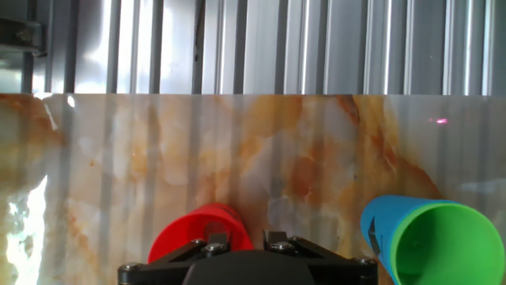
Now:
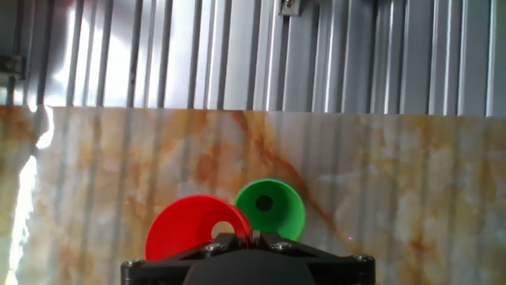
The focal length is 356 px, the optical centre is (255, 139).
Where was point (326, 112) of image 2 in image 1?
[467, 95]
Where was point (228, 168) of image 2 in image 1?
[335, 175]
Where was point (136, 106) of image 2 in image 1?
[204, 92]
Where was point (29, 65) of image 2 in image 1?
[52, 35]
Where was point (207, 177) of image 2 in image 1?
[307, 190]
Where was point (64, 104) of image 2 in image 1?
[104, 91]
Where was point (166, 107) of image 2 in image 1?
[246, 92]
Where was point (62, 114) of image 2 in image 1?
[103, 105]
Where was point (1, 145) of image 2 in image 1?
[18, 151]
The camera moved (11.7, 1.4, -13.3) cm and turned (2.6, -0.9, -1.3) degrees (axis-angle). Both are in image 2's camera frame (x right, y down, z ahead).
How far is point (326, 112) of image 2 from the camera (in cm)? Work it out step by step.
Match in image 1: (467, 95)
Lens distortion: small
With the camera's turn undone = (467, 95) rotated by (-2.6, 0.9, 1.3) degrees = (474, 116)
Shift in x = 474 - 326 = 148 px
Pixels from centre = 474 - 255 = 219 px
Depth = (focal length · move right - pixels from centre · move ahead) / shift = (356 · 11.7 - 219 · (-13.3)) / 148 = (4165.2 - (-2912.7)) / 148 = 7077.9 / 148 = 47.8 cm
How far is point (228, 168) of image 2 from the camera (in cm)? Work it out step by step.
Match in image 1: (335, 175)
Lens distortion: small
With the camera's turn undone = (335, 175) rotated by (-2.6, 0.9, 1.3) degrees = (340, 193)
Shift in x = 340 - 228 = 112 px
Pixels from centre = 340 - 255 = 85 px
Depth = (focal length · move right - pixels from centre · move ahead) / shift = (356 · 11.7 - 85 · (-13.3)) / 112 = (4165.2 - (-1130.5)) / 112 = 5295.7 / 112 = 47.3 cm
